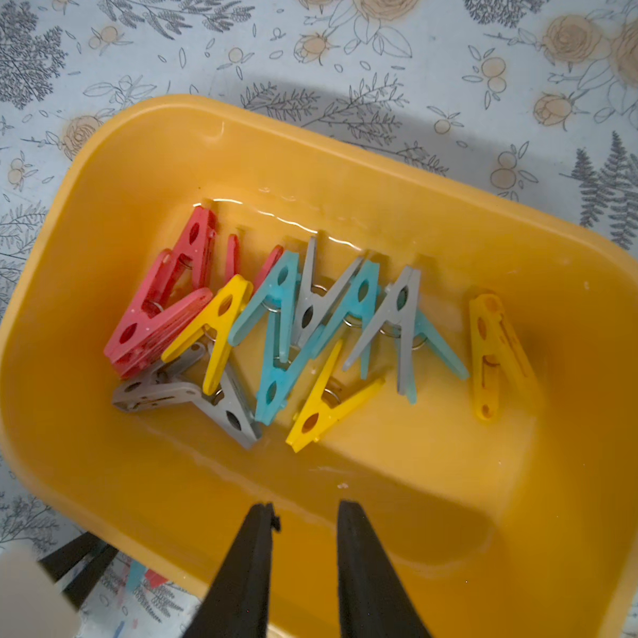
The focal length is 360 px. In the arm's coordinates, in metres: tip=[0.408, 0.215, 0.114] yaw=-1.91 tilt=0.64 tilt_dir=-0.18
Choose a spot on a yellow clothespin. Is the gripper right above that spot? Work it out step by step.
Yellow clothespin: pixel (317, 417)
Where the gripper would land: (326, 454)
Offset right in the image ≈ -0.003 m
Offset up in the image ≈ 0.018 m
Image right, in the arm's axes = (cos(yaw), sin(yaw)) = (cos(-1.91), sin(-1.91)) = (-0.333, -0.943)
Image up, in the arm's axes = (-sin(yaw), cos(yaw)) = (0.943, -0.333)
Move = offset right × image right + offset up × image up = -0.003 × (-0.333, -0.943) + 0.018 × (0.943, -0.333) = (0.018, -0.003) m
Goal = tip + move = (0.408, 0.215) + (0.018, -0.003) = (0.426, 0.212) m
Distance to move = √(0.018² + (-0.003)²) = 0.018 m
Lined up (within 0.02 m)? 0.018 < 0.02, so yes
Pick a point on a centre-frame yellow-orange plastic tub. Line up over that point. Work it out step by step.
Centre-frame yellow-orange plastic tub: pixel (512, 510)
Where the gripper would land: (326, 454)
Offset right in the image ≈ 0.091 m
Offset up in the image ≈ -0.022 m
Image right, in the arm's axes = (cos(yaw), sin(yaw)) = (cos(-1.91), sin(-1.91)) = (-0.333, -0.943)
Image up, in the arm's axes = (-sin(yaw), cos(yaw)) = (0.943, -0.333)
Move = offset right × image right + offset up × image up = 0.091 × (-0.333, -0.943) + (-0.022) × (0.943, -0.333) = (-0.051, -0.078) m
Goal = tip + move = (0.408, 0.215) + (-0.051, -0.078) = (0.357, 0.137) m
Distance to move = √((-0.051)² + (-0.078)²) = 0.093 m
Lined up to begin with (within 0.02 m)? 0.093 ≥ 0.02, so no
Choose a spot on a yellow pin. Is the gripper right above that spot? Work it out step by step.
Yellow pin: pixel (498, 355)
Where the gripper would land: (326, 454)
Offset right in the image ≈ 0.082 m
Offset up in the image ≈ 0.047 m
Image right, in the arm's axes = (cos(yaw), sin(yaw)) = (cos(-1.91), sin(-1.91)) = (-0.333, -0.943)
Image up, in the arm's axes = (-sin(yaw), cos(yaw)) = (0.943, -0.333)
Move = offset right × image right + offset up × image up = 0.082 × (-0.333, -0.943) + 0.047 × (0.943, -0.333) = (0.017, -0.093) m
Goal = tip + move = (0.408, 0.215) + (0.017, -0.093) = (0.425, 0.122) m
Distance to move = √(0.017² + (-0.093)²) = 0.095 m
Lined up (within 0.02 m)? 0.095 ≥ 0.02, so no
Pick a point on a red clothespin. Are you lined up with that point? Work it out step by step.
Red clothespin: pixel (151, 324)
Where the gripper would land: (326, 454)
Offset right in the image ≈ -0.087 m
Offset up in the image ≈ 0.061 m
Image right, in the arm's axes = (cos(yaw), sin(yaw)) = (cos(-1.91), sin(-1.91)) = (-0.333, -0.943)
Image up, in the arm's axes = (-sin(yaw), cos(yaw)) = (0.943, -0.333)
Move = offset right × image right + offset up × image up = -0.087 × (-0.333, -0.943) + 0.061 × (0.943, -0.333) = (0.086, 0.062) m
Goal = tip + move = (0.408, 0.215) + (0.086, 0.062) = (0.494, 0.277) m
Distance to move = √(0.086² + 0.062²) = 0.106 m
Lined up (within 0.02 m)? 0.106 ≥ 0.02, so no
